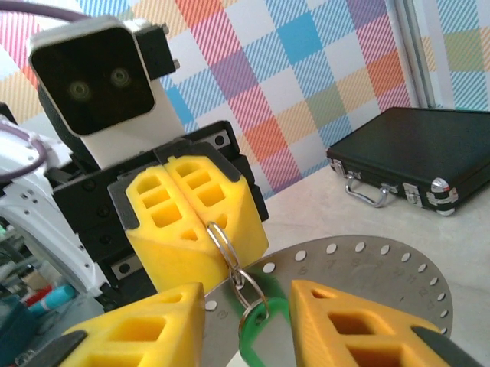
Does nudging the grey perforated disc on its right side, as the camera sees it, move it farther or closer, relative to the green key tag located at 266,345? Closer
Panning which way, right or left, would carry the grey perforated disc out of view before it ever reaches the centre? Left
